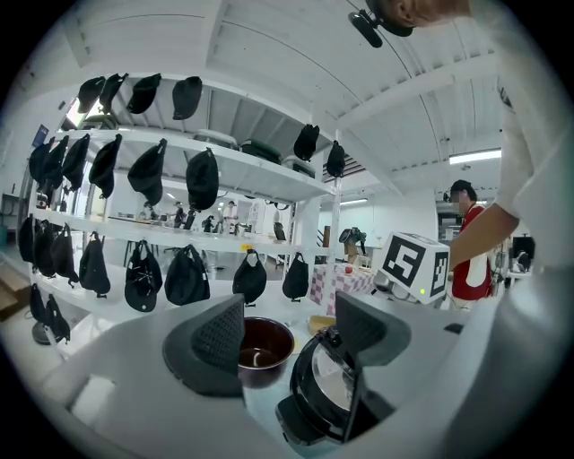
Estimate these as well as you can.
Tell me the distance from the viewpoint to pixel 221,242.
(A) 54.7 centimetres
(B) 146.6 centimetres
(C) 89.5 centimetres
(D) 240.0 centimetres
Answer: A
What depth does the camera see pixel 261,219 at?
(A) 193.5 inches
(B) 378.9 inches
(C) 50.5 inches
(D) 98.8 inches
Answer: A
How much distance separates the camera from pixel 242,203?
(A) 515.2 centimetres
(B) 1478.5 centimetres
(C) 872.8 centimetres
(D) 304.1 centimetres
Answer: A
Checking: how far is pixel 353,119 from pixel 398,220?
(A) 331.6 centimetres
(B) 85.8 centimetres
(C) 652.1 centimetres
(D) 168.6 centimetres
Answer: A
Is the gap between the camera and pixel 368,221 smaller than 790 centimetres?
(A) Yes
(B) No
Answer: A
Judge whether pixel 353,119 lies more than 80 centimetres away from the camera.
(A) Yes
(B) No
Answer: A
